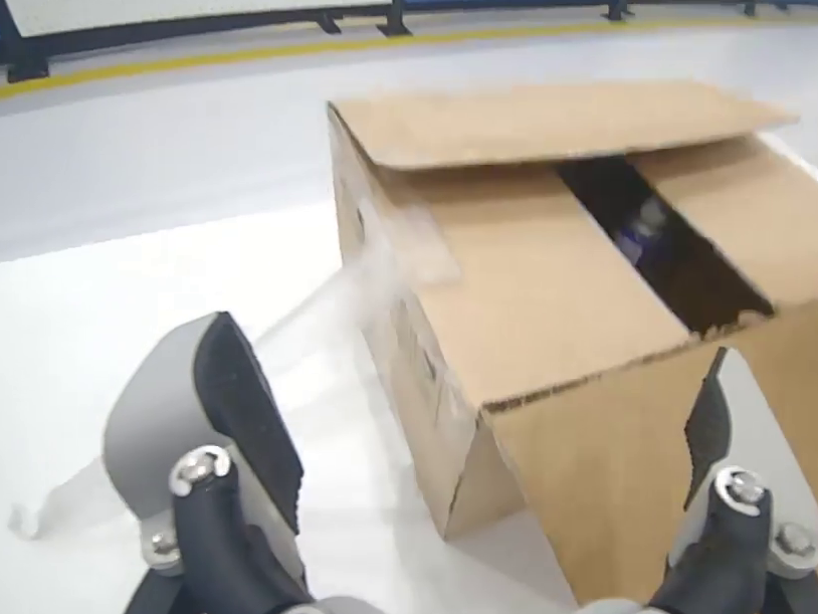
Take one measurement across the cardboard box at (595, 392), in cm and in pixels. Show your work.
Physical span ≈ 34.2 cm
Opposite edges: (453, 534), (811, 178)
Apparent span = √((811 − 453)² + (534 − 178)²) = 505 px
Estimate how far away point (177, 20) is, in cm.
184.1
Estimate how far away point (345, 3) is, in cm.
205.5
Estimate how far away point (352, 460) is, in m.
0.324
